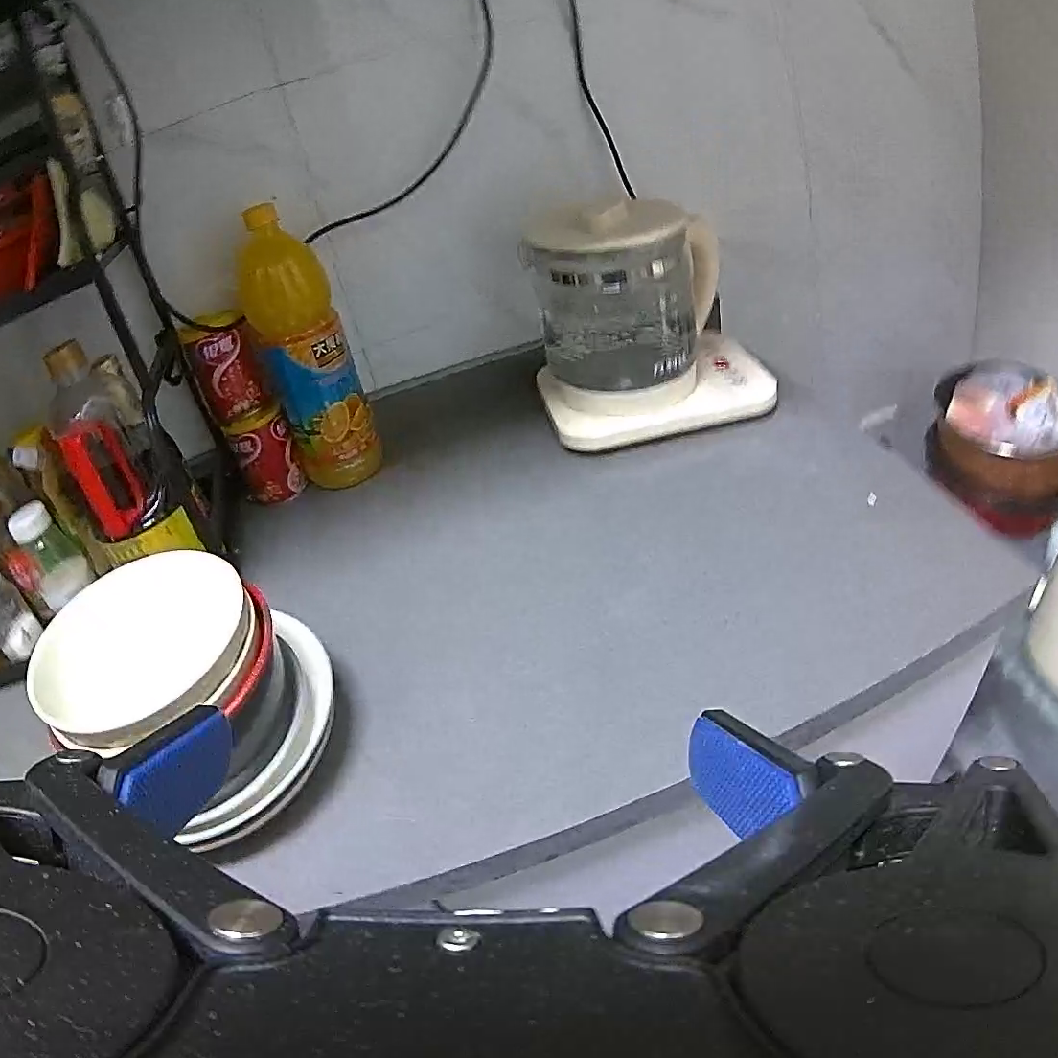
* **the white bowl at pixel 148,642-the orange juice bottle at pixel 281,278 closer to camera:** The white bowl.
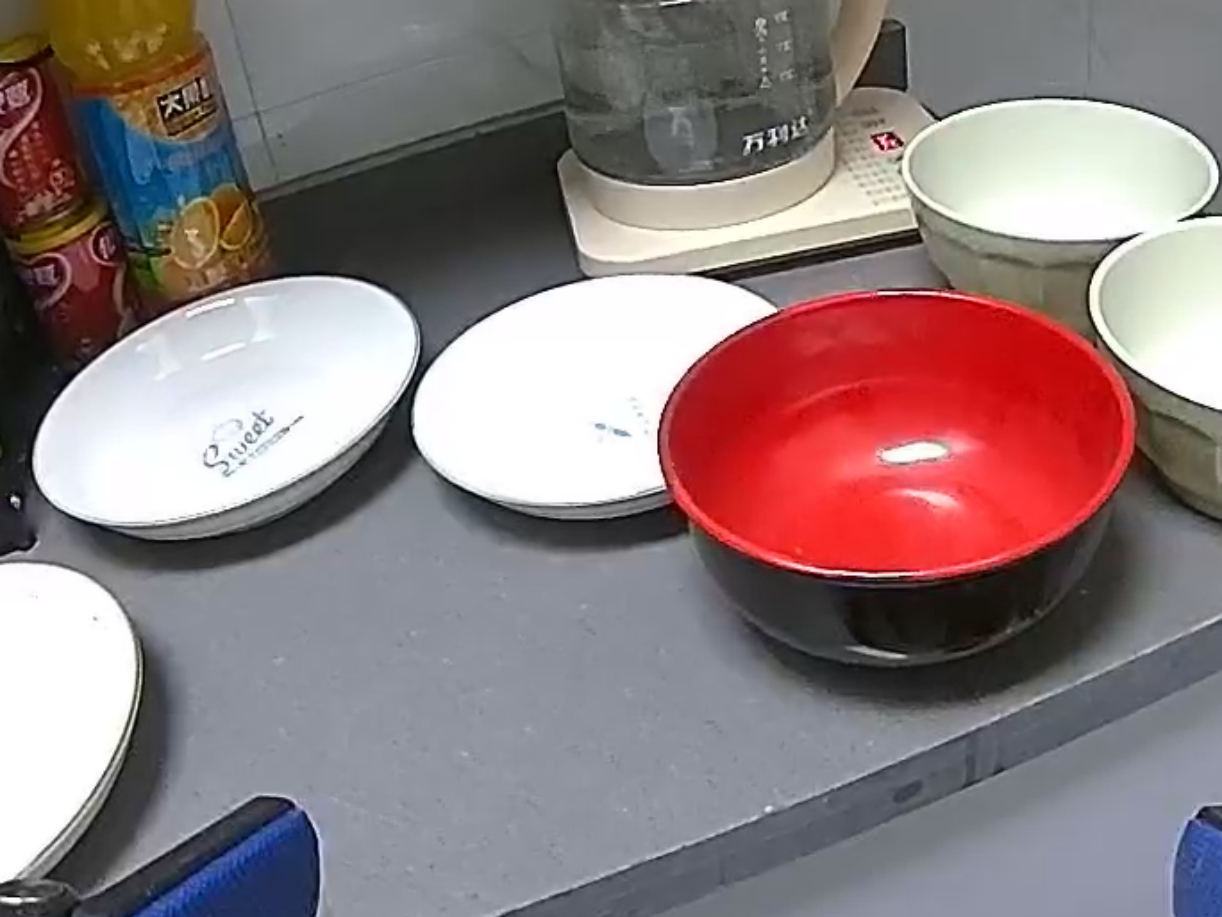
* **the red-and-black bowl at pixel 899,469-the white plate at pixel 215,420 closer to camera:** The red-and-black bowl.
